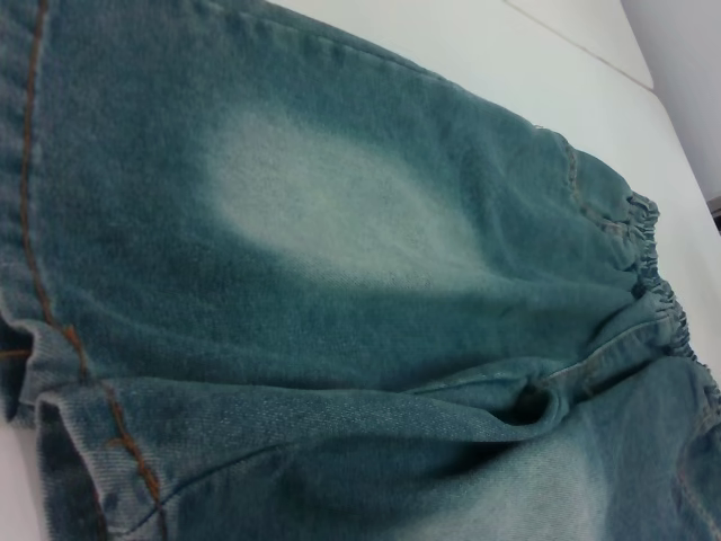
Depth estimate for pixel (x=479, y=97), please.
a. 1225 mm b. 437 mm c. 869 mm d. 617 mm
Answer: b.
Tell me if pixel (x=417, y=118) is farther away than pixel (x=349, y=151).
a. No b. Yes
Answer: b.
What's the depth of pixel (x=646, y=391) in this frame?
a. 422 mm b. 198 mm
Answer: a.
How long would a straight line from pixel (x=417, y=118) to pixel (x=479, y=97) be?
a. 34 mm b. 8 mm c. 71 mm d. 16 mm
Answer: c.
